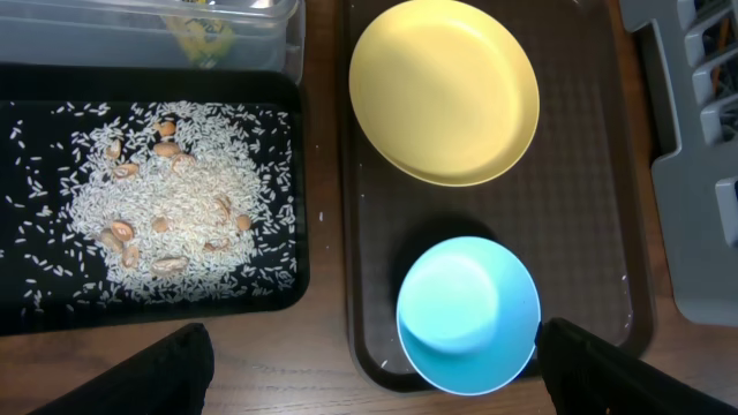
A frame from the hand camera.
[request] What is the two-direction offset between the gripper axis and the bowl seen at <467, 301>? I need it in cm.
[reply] To line the gripper up with the bowl seen at <467, 301> in its own frame, it should move 8.4 cm to the right and 14.5 cm down.
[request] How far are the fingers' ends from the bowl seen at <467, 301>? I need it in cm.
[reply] Measured at the fingertips, my distance to the bowl seen at <467, 301> is 25.2 cm.
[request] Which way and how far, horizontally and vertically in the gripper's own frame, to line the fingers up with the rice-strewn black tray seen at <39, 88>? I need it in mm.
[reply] The in-plane displacement from the gripper axis to the rice-strewn black tray seen at <39, 88> amounts to 252 mm to the left and 30 mm up.
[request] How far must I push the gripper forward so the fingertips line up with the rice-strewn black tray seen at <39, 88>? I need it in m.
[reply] Along the tool axis, the rice-strewn black tray seen at <39, 88> sits beyond the tool tip by 0.222 m.
